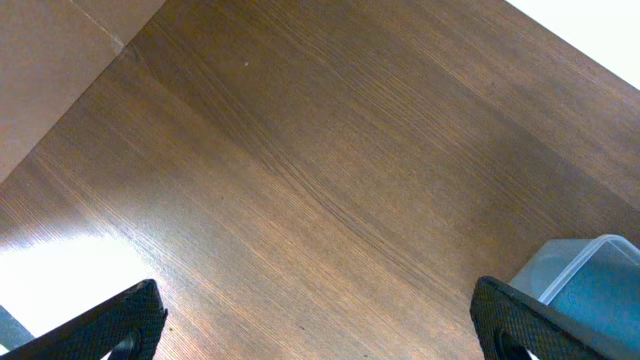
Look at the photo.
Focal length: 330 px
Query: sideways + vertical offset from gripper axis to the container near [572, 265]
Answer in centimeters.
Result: Move 24.8 centimeters right and 14.3 centimeters down.
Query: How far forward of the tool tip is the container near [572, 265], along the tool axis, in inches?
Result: I'd say 7.0 inches.
